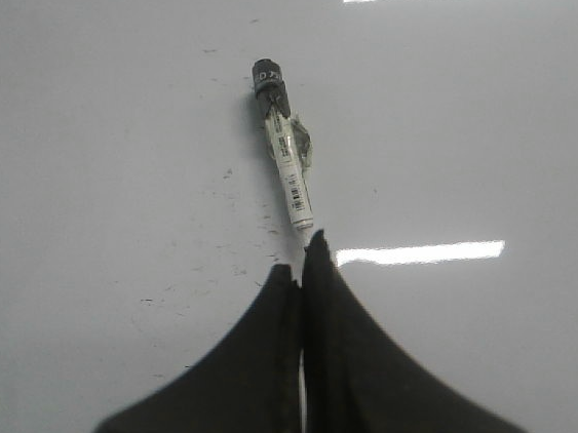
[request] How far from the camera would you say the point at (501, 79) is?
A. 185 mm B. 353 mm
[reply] B.
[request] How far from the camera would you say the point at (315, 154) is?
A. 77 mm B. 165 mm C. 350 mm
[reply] C.
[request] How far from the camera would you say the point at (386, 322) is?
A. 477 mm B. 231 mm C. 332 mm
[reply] C.
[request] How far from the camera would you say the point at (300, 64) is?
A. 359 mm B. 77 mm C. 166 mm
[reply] A.
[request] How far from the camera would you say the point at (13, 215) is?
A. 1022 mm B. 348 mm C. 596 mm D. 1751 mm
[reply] B.
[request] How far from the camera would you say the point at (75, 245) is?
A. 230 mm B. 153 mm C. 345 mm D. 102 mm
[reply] C.
